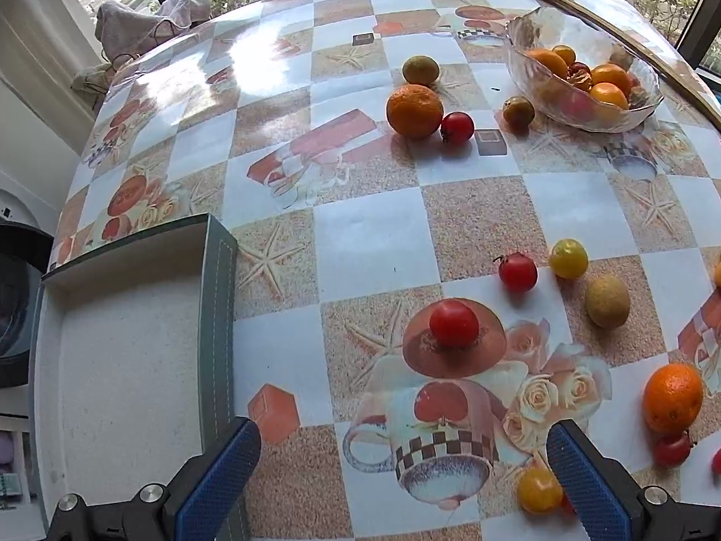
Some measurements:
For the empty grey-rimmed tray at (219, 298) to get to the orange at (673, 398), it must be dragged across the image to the right.
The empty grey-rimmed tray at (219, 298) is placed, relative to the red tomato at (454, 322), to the left in this shot.
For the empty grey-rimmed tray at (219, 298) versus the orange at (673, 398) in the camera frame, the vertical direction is up.
